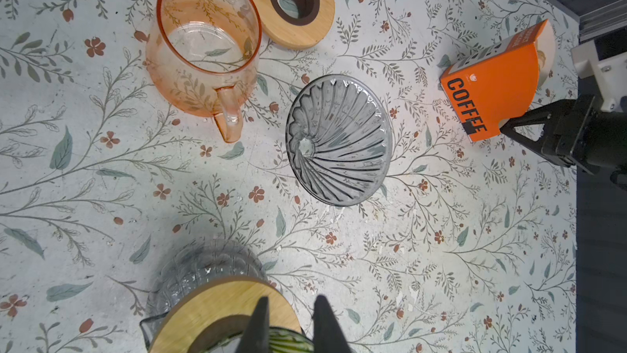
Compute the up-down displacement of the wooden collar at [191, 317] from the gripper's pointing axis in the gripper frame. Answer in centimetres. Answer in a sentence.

That's 6.3 cm down, gripper frame.

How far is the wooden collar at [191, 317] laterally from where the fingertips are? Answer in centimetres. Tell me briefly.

Just about 5.9 cm to the left.

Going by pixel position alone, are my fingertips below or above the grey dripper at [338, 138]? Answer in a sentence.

In the 2D image, the fingertips are below the grey dripper at [338, 138].

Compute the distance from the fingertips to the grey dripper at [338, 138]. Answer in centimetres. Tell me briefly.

22.4 cm away.

